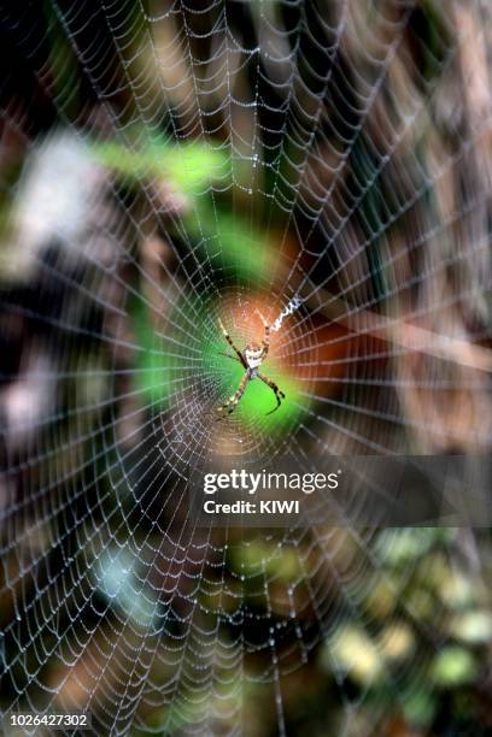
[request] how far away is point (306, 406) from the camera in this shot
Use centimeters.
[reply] The depth is 41.1 centimeters.
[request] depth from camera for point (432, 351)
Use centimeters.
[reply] Approximately 37.5 centimeters.
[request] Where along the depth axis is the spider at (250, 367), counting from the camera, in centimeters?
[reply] Somewhere near 42.2 centimeters.
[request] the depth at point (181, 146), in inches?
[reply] Approximately 14.8 inches.
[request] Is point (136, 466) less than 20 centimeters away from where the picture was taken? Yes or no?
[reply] No.
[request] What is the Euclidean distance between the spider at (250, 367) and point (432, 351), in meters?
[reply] I get 0.074 meters.
